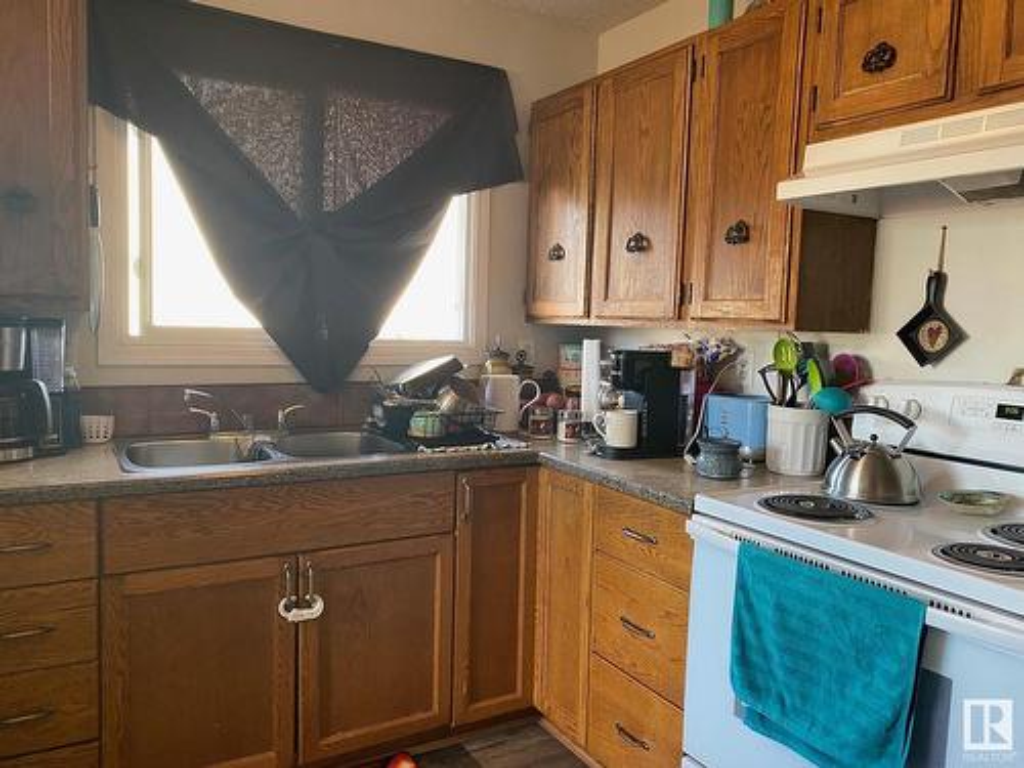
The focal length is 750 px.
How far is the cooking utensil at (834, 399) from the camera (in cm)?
197.4
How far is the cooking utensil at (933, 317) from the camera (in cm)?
192.8
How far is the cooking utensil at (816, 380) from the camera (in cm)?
208.2
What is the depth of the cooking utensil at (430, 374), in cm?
250.4
